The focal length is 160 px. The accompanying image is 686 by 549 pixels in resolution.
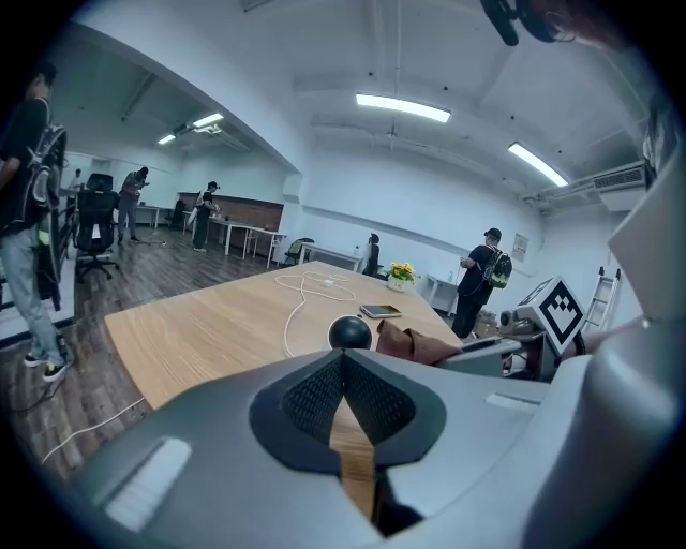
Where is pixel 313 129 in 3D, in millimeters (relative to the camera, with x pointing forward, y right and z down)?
(2738, -607, -3011)

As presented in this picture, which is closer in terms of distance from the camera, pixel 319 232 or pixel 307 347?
pixel 307 347

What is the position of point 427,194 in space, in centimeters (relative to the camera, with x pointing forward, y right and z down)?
(278.5, 165.6, -151.3)

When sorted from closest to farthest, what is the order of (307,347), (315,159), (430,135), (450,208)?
(307,347)
(430,135)
(450,208)
(315,159)

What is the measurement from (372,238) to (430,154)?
83.94 inches

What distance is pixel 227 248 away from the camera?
10.550 feet

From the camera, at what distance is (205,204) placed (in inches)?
109.01

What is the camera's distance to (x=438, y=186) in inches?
106.25

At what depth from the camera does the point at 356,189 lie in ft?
10.090

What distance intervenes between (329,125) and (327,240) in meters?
2.376

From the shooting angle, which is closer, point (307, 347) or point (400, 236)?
point (307, 347)

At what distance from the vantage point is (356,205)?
313.2 cm

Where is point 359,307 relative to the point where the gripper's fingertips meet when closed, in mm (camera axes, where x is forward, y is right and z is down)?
(460, 54, 74)

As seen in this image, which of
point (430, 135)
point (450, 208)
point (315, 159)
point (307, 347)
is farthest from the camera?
point (315, 159)

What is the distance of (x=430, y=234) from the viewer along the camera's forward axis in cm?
290.1

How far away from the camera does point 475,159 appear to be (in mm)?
2132

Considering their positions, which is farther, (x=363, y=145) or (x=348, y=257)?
(x=363, y=145)

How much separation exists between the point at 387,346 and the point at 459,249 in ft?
11.684

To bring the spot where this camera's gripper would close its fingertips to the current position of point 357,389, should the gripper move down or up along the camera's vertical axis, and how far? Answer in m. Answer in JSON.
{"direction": "down", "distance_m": 0.020}

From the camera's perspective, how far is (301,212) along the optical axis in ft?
11.378

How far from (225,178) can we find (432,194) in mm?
5298

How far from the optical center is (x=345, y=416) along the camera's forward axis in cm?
17.5

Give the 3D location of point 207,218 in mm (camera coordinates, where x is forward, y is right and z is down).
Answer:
(2967, -3072, -1224)

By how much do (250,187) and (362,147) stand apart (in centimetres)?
289.9

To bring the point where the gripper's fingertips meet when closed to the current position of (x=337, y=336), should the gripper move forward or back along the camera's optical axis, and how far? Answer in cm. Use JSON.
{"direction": "forward", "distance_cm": 9.9}

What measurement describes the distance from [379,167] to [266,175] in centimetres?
269.3

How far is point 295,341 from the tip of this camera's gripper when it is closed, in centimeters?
23.4
